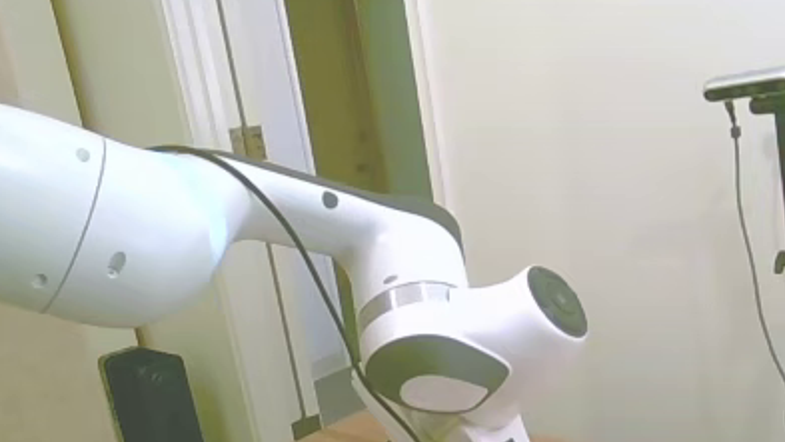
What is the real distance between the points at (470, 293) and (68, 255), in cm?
27.5
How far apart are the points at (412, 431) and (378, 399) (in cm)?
4.9
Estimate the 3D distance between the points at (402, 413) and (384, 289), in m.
0.188
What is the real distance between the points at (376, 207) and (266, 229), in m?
0.089
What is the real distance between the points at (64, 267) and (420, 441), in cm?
38.5
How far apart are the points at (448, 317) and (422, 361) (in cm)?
3.8
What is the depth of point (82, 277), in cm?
42.4
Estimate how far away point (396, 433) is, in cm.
75.7
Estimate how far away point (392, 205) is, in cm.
63.6
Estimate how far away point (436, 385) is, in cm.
58.6
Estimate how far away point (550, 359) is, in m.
0.616
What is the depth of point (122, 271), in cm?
43.3
